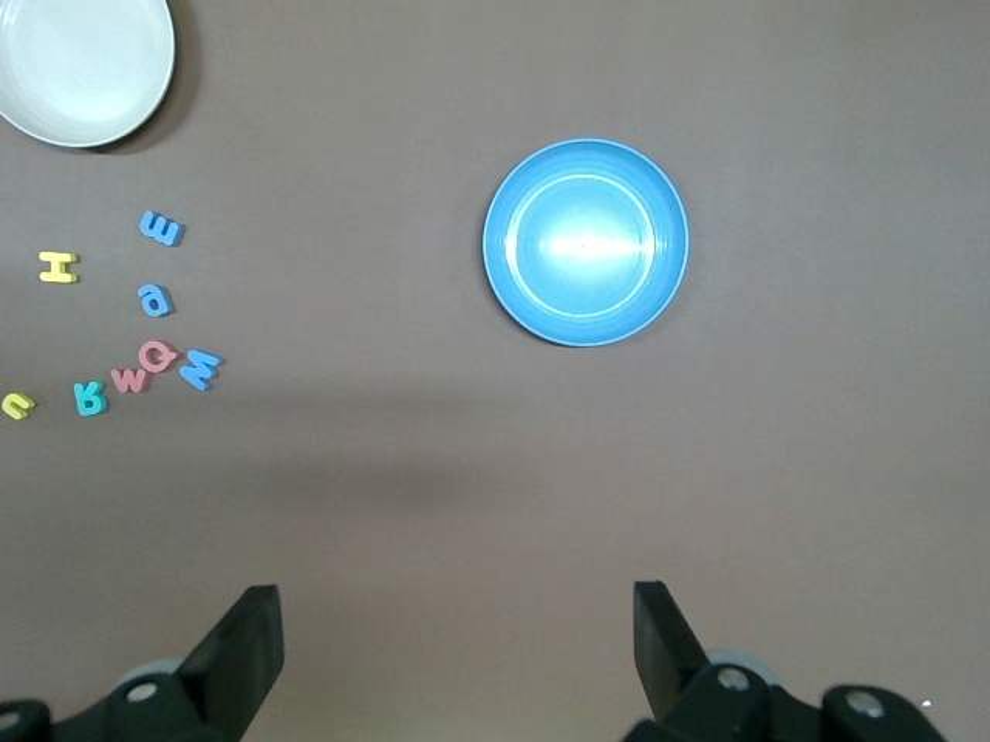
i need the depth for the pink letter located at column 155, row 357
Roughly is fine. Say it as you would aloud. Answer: Sixty-one centimetres
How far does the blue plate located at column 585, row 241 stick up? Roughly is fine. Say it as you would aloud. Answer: Two centimetres
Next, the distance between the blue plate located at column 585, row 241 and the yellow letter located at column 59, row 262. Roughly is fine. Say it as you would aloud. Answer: Fifty-three centimetres
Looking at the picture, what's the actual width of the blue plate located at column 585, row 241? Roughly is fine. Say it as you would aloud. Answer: Twenty centimetres
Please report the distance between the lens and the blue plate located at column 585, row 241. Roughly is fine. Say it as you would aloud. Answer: Fifty-nine centimetres
